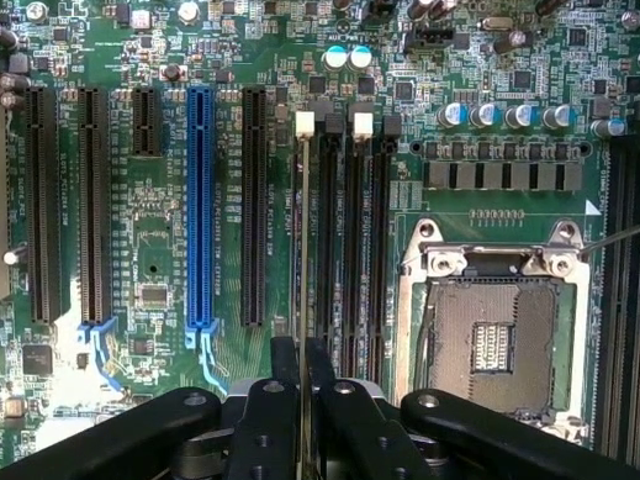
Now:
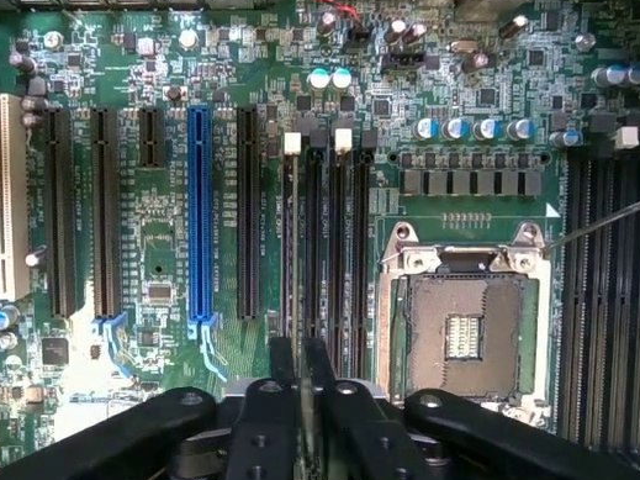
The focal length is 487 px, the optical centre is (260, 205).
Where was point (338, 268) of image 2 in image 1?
[354, 269]
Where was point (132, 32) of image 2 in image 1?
[126, 4]
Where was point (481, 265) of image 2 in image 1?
[513, 268]
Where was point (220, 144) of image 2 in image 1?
[223, 130]
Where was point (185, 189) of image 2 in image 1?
[184, 180]
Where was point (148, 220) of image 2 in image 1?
[142, 214]
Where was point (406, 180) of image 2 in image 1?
[431, 172]
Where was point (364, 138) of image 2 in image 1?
[386, 124]
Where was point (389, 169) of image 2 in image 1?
[411, 160]
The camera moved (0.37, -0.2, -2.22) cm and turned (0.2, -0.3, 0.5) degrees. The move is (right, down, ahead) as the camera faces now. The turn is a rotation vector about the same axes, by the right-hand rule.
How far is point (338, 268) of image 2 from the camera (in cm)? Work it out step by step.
Same point in image 1: (354, 269)
Lens distortion: small
Corrected for the turn = (354, 269) rotated by (-0.2, 0.3, -0.5) degrees = (357, 270)
Parallax in x = 357 - 338 = 19 px
Pixels from centre = 357 - 260 = 97 px
Depth = (focal length * move right - pixels from centre * move ahead) / parallax = (487 * 0.37 - 97 * (-2.22)) / 19 = (180.19 - (-215.34)) / 19 = 395.53 / 19 = 20.8 cm
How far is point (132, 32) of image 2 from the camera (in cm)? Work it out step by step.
Same point in image 1: (126, 4)
Lens distortion: small
Corrected for the turn = (126, 4) rotated by (-0.2, 0.3, -0.5) degrees = (127, 7)
Parallax in y = 7 - 32 = -25 px
Pixels from centre = 7 - 205 = -198 px
Depth = (focal length * move down - pixels from centre * move ahead) / parallax = (487 * (-0.2) - (-198) * (-2.22)) / (-25) = (-97.4 - 439.56) / (-25) = -536.96 / (-25) = 21.5 cm
